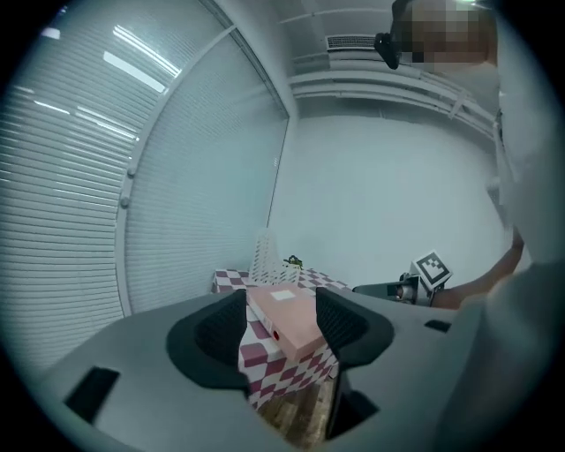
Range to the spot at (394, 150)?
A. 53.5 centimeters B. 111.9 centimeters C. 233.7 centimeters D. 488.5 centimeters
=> B.
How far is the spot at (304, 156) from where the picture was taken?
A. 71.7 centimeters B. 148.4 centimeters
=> B.
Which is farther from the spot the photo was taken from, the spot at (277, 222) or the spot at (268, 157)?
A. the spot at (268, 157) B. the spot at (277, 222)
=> B.
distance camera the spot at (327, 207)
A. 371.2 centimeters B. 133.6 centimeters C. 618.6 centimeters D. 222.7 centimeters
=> B.
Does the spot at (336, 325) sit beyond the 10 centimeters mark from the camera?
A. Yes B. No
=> B.
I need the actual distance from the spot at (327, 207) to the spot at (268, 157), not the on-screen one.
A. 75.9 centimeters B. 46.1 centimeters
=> A.
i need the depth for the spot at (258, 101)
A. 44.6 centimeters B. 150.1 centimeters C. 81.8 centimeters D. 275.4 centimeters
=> C.
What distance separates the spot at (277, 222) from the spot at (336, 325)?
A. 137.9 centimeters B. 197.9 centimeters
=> A.
